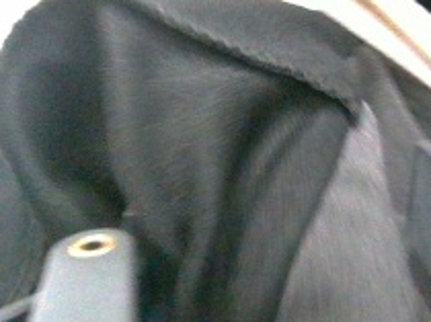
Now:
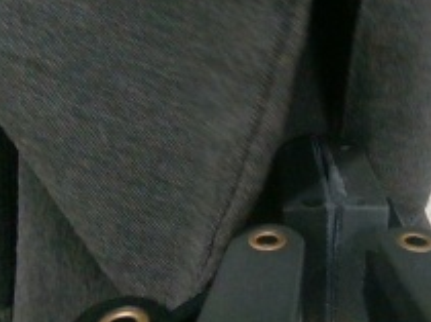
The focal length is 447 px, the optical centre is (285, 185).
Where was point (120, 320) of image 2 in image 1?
on the gripper
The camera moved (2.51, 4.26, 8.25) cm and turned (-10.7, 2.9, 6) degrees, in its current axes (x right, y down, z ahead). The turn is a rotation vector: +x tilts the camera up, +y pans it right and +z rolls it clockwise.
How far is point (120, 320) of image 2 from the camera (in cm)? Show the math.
Same point in image 1: it moves with the camera, so can't triangulate
Depth by eye ≈ 6.2 cm
